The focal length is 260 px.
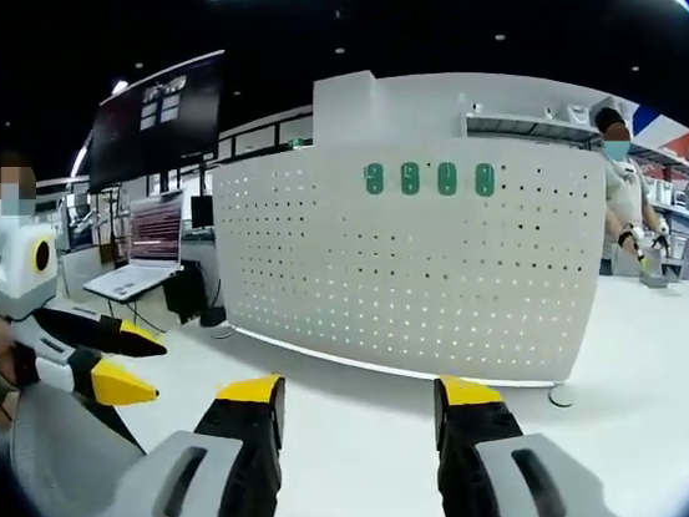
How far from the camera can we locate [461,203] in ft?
1.047

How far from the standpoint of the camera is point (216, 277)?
239.0 cm

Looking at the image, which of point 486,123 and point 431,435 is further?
point 486,123

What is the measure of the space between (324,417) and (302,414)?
0.033 meters

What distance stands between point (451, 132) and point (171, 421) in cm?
297.7

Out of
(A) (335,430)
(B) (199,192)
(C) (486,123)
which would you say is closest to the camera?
(A) (335,430)

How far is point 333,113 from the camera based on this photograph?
8.858 feet

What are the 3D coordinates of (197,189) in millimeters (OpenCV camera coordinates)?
(-3112, -1430, 4818)

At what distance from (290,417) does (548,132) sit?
2.881 m

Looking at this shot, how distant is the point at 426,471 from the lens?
21.4 centimetres

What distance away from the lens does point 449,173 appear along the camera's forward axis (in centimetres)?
31.7

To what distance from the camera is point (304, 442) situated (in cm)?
27.0

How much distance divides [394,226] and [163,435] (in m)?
0.451

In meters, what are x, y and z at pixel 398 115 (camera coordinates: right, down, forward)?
(0.580, -1.588, 2.575)

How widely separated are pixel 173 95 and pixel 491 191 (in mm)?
836

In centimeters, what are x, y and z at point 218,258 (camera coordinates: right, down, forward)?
(-28.2, 0.0, 54.4)

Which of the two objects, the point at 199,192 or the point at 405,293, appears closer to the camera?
the point at 405,293

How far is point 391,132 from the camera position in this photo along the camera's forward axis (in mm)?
2650

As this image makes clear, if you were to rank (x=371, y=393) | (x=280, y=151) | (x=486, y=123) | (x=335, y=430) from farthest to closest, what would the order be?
(x=280, y=151)
(x=486, y=123)
(x=371, y=393)
(x=335, y=430)

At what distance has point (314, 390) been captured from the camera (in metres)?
0.377

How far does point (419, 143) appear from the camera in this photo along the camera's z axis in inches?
12.75

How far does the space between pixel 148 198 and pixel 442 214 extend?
3.066 ft
